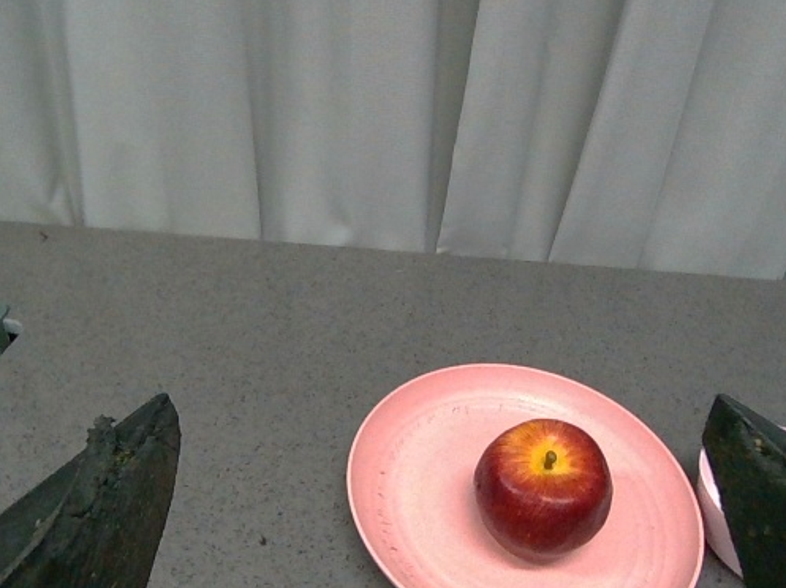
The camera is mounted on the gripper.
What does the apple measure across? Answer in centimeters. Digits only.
8.0
